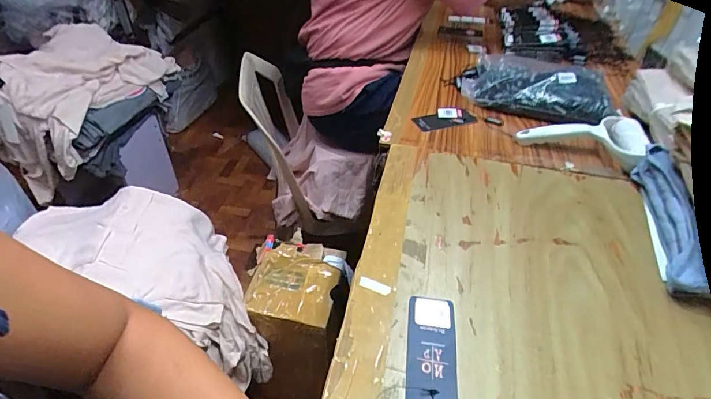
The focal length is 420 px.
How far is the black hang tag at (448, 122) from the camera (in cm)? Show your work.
Endpoints: (415, 124), (470, 113)
Actual size ≈ 10.0 cm
Apparent size = sqrt((470 - 415)^2 + (124 - 113)^2) = 56 px
Depth = focal length * actual size / apparent size = 420 * 10.0 / 56 = 75.0 cm
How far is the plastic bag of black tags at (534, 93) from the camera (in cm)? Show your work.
Endpoints: (452, 81), (614, 108)
Actual size ≈ 29.4 cm
Apparent size = sqrt((614 - 452)^2 + (108 - 81)^2) = 164 px
Depth = focal length * actual size / apparent size = 420 * 29.4 / 164 = 75.3 cm
